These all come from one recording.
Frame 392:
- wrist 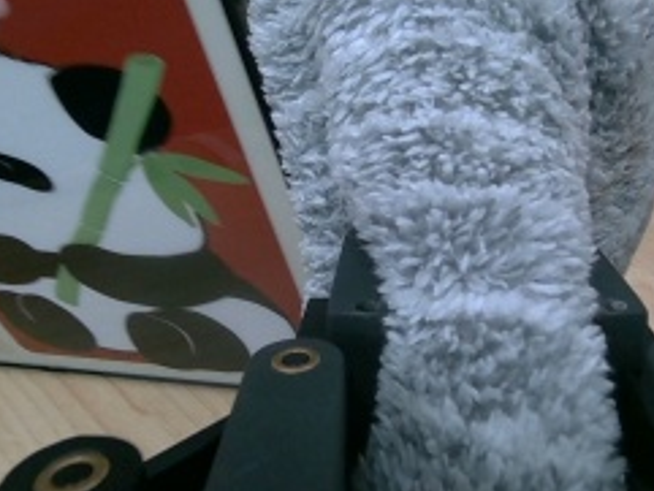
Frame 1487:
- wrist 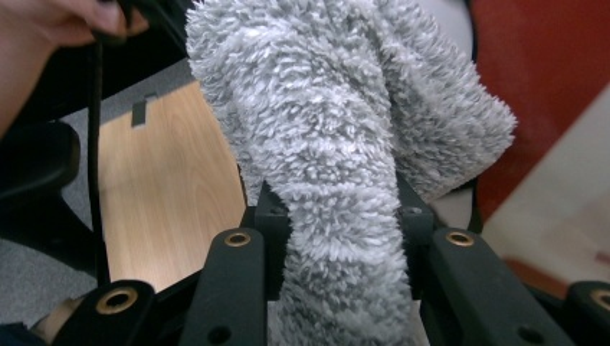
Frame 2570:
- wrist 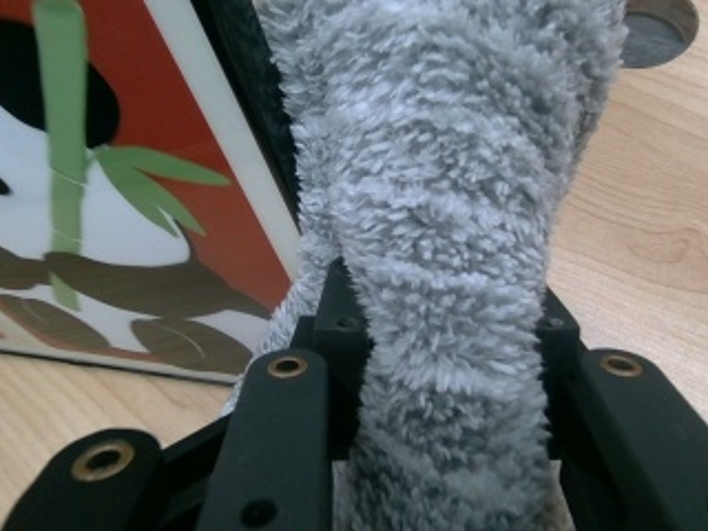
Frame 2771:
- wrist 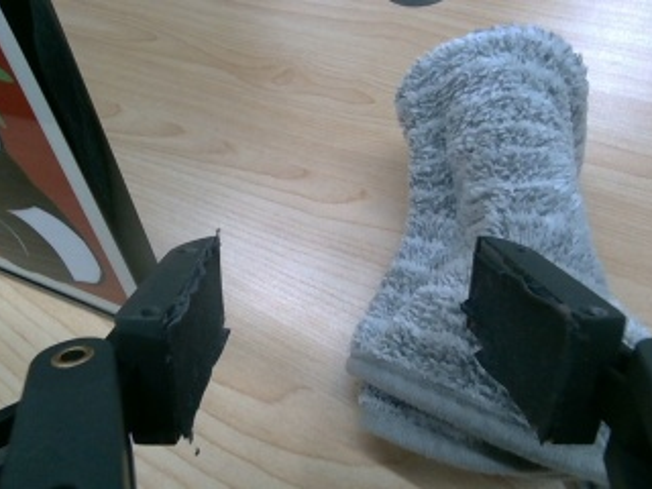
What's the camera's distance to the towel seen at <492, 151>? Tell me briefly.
Its depth is about 0.15 m.

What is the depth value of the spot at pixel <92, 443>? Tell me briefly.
It's 0.05 m away.

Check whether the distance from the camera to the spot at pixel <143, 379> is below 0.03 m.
No.

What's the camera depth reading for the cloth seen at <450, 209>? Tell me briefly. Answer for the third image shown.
0.07 m.

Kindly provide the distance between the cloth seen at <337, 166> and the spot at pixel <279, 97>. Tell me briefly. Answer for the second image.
It's about 0.02 m.

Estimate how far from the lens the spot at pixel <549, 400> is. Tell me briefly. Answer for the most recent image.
Roughly 0.07 m.

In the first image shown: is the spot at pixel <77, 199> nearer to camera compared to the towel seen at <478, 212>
No.

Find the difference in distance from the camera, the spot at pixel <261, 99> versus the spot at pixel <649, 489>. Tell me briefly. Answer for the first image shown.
By about 0.09 m.

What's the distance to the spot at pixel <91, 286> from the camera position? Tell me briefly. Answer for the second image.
Close to 1.03 m.

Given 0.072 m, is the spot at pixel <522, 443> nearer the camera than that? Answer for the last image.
No.

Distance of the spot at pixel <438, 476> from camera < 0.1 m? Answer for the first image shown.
Yes.

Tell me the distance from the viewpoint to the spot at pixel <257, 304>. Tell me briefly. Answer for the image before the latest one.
0.15 m from the camera.

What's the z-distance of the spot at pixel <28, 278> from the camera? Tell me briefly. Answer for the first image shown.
About 0.24 m from the camera.

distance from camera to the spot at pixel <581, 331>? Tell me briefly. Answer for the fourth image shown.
Its depth is about 0.07 m.

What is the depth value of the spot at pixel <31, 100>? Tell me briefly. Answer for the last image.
About 0.12 m.

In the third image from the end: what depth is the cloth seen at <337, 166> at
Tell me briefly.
I'd estimate 0.07 m.

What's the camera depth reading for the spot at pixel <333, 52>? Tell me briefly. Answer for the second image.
Roughly 0.08 m.

